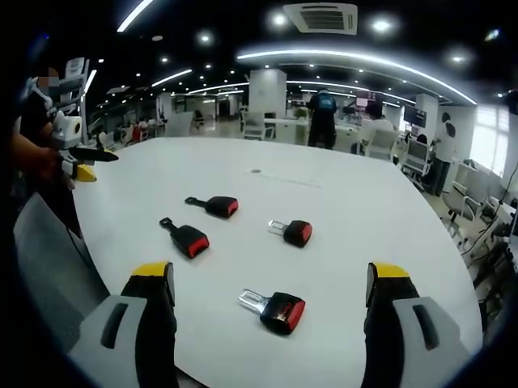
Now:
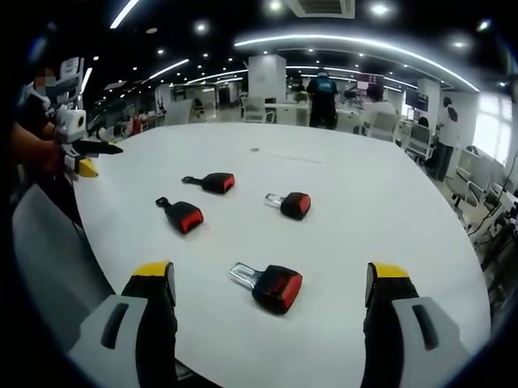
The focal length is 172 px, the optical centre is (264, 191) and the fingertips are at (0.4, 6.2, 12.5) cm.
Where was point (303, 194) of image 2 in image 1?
[305, 222]
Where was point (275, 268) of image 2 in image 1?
[281, 295]
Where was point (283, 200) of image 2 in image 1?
[286, 228]
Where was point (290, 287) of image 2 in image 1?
[295, 312]
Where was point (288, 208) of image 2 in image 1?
[291, 236]
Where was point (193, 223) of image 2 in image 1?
[199, 248]
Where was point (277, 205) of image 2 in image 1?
[280, 232]
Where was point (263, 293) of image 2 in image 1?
[270, 317]
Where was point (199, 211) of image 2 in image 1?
[205, 237]
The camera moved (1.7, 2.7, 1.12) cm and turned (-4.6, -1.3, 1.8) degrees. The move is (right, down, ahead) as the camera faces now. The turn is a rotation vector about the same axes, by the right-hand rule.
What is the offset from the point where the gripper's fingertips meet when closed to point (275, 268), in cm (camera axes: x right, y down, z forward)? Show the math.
In image 1: (281, 295)
Lens distortion: too large to triangulate
Depth ≈ 18.8 cm
Right of the camera ≈ 1.4 cm
Down from the camera ≈ 9.2 cm
Offset = (right, down, depth) − fingertips = (1.4, 9.2, 18.8) − (0.4, 6.2, 12.5) = (1.0, 3.0, 6.3) cm
If I closed now, would that point be between the fingertips? no
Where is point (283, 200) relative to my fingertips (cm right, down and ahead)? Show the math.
In image 1: (286, 228)
Lens distortion: too large to triangulate
Depth ≈ 30.9 cm
Right of the camera ≈ 3.6 cm
Down from the camera ≈ 1.7 cm
Offset = (right, down, depth) − fingertips = (3.6, 1.7, 30.9) − (0.4, 6.2, 12.5) = (3.2, -4.5, 18.4) cm
If I closed now, would that point be between the fingertips? no
